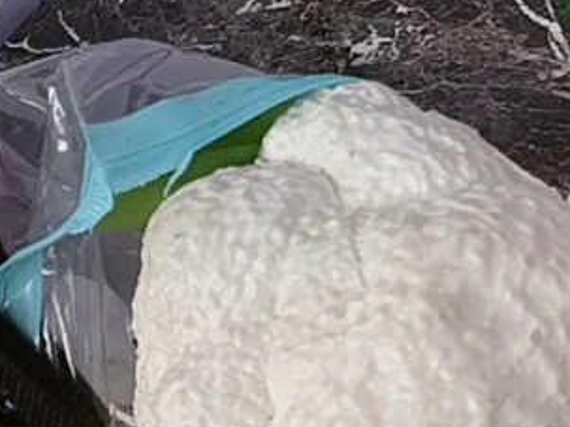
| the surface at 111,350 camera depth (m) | 0.130 |
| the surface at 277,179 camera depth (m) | 0.086 |
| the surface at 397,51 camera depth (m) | 0.368 |
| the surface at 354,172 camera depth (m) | 0.087 |
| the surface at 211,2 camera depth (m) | 0.471 |
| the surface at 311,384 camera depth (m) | 0.066 |
